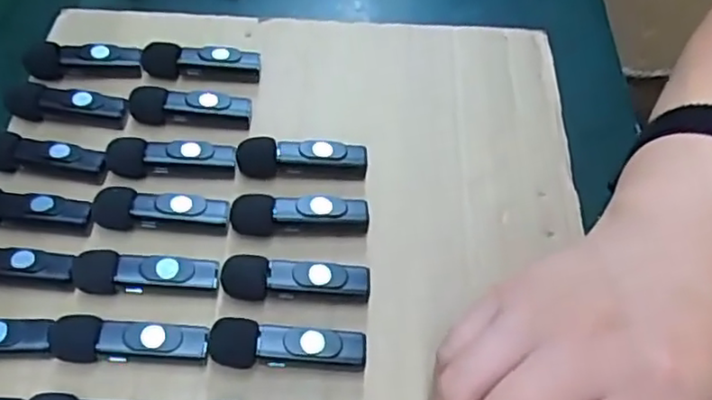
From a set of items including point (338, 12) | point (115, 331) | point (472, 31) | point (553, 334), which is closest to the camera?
point (553, 334)

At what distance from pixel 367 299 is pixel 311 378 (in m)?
0.04

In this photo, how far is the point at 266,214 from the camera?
0.30m

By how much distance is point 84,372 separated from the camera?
259mm

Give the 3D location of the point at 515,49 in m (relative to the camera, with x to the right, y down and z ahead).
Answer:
(0.093, -0.088, 0.393)

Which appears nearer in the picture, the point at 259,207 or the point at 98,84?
the point at 259,207

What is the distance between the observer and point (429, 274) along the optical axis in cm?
30.4

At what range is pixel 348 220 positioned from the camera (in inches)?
11.97

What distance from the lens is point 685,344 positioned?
21.3 cm

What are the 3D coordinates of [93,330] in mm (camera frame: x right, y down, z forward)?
(-110, 55, 263)

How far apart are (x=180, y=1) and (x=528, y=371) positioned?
364 mm

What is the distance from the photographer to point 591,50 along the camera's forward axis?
1.469 feet

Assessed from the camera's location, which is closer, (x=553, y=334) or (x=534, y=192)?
(x=553, y=334)

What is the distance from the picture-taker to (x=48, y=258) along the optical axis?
0.28 metres

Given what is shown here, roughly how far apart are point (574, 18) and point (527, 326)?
11.47 inches

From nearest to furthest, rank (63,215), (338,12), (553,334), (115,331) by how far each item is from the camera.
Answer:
(553,334) < (115,331) < (63,215) < (338,12)

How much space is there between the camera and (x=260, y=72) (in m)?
0.36

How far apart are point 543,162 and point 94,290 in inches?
9.05

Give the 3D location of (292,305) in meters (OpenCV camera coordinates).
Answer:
(-0.028, 0.047, 0.287)

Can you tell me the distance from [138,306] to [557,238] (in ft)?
0.65

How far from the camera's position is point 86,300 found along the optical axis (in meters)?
0.28

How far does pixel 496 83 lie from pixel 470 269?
0.12 meters

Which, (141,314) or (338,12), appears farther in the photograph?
(338,12)
